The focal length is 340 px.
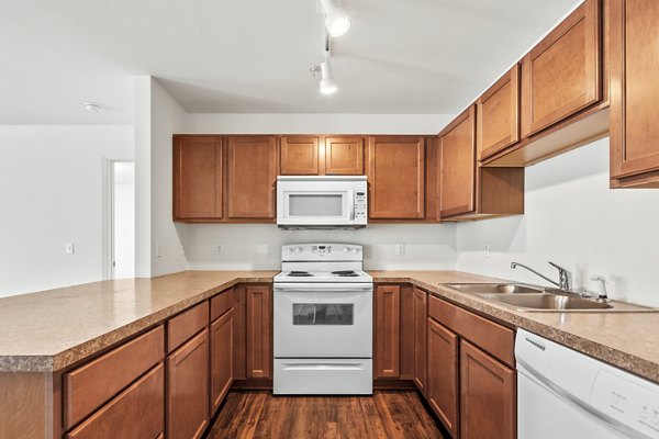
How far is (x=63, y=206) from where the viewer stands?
3.50 meters

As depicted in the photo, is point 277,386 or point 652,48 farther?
point 277,386

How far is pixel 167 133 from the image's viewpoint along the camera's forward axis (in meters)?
2.79

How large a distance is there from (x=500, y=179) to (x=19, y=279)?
14.8 feet

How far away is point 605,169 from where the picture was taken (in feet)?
5.22

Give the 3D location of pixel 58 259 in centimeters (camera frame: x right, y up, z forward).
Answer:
(-275, -41, 348)

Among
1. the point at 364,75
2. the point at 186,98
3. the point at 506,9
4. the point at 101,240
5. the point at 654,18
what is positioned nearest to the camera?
the point at 654,18

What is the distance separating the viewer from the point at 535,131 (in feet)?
5.15

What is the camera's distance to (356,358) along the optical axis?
255 centimetres

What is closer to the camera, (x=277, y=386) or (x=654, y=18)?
(x=654, y=18)

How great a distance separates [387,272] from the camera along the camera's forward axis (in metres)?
3.03

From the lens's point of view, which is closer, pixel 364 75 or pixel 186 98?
pixel 364 75

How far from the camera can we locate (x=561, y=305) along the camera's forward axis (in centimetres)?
170

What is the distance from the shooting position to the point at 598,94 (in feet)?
4.00

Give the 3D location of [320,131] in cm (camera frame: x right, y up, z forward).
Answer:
(-9, 84, 324)

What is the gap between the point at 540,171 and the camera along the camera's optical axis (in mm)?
2053

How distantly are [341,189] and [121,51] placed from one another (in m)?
1.76

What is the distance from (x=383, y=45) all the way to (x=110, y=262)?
3364 mm

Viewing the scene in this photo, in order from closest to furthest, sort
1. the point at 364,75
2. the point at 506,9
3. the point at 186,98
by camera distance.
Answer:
the point at 506,9, the point at 364,75, the point at 186,98

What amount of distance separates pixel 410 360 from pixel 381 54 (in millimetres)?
2198

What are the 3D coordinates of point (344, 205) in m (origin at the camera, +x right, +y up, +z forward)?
(0.12, 0.11, 2.86)

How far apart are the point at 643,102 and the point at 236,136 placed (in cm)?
261

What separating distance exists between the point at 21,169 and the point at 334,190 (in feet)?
10.7
